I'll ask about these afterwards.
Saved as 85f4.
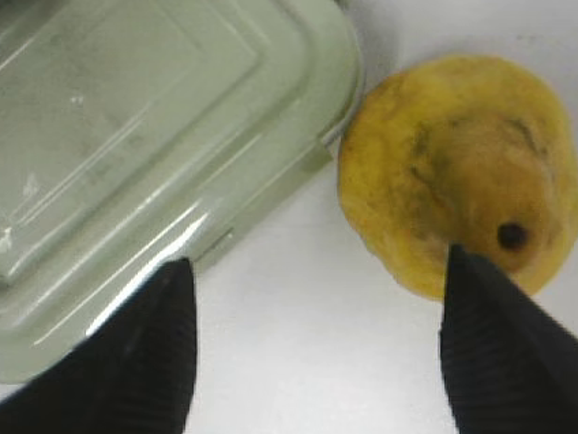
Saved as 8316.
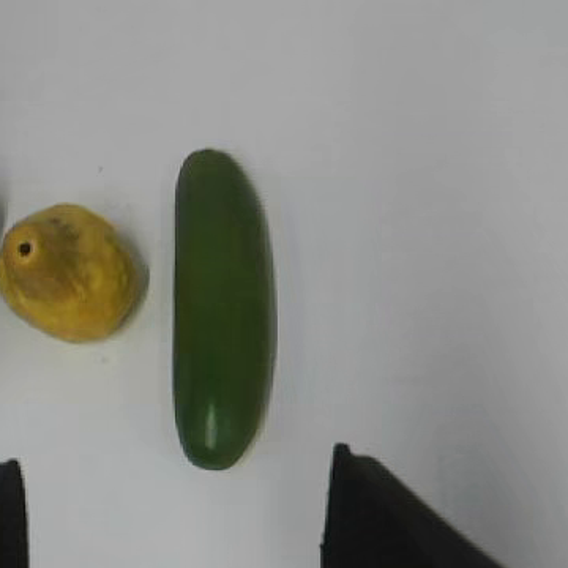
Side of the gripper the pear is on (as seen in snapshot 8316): left
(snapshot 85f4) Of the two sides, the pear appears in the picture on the right.
